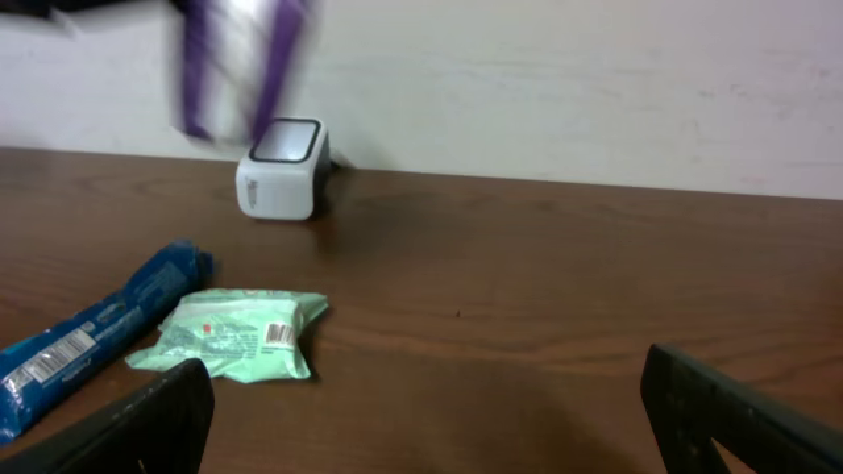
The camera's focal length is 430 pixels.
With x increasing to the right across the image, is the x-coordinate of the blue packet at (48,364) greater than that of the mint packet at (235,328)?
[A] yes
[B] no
B
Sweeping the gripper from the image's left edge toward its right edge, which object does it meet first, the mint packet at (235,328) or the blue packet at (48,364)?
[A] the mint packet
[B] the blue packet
B
